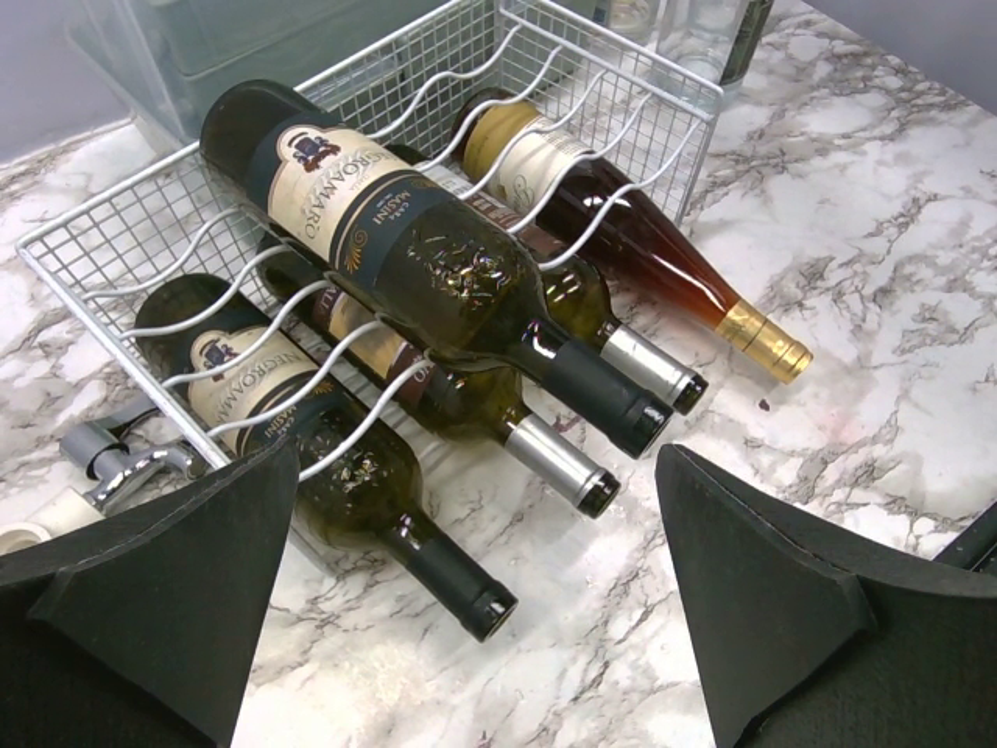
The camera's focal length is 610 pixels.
After exchanging the positions of the green wine bottle @ (455,284) and the gold cap @ (750,331), would the camera see the gold cap @ (750,331) as the nearer of the two?
A) yes
B) no
=> A) yes
If the camera were pointing due south, would the gold cap @ (750,331) be east or west of the green wine bottle @ (455,284)?
A) east
B) west
=> B) west
Seen from the camera, in which direction would pushing the gold cap @ (750,331) sideways never bring it nearer to the green wine bottle @ (455,284): left or right?
A) left
B) right
=> B) right
At a constant speed, which of the green wine bottle @ (455,284) or the gold cap @ (750,331) would the camera reach later if heading straight for it?
A) the gold cap
B) the green wine bottle
=> A) the gold cap
